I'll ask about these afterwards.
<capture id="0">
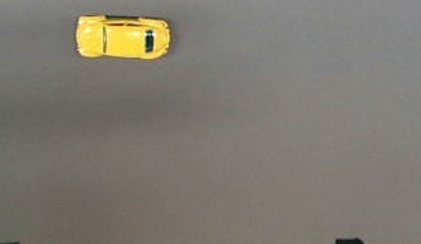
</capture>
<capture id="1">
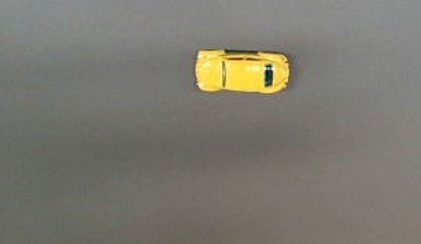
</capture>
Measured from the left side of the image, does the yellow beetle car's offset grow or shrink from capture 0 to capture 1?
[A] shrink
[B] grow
[B] grow
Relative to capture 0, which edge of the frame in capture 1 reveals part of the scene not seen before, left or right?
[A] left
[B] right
[A] left
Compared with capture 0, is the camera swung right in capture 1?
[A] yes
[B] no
[B] no
